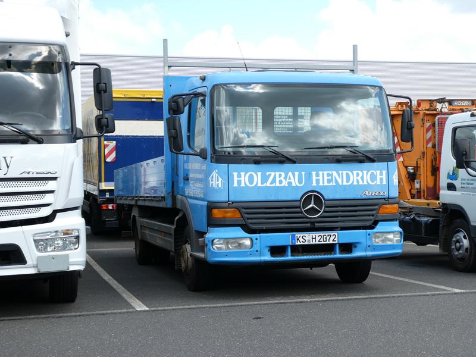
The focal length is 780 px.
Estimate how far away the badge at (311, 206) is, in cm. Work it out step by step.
Edges: (312, 191), (312, 218)
Actual span ≈ 28.2 cm
Apparent span = 218 - 191 = 27 px
Depth = focal length · actual span / apparent span = 780 · 28.2 / 27 = 814.7 cm
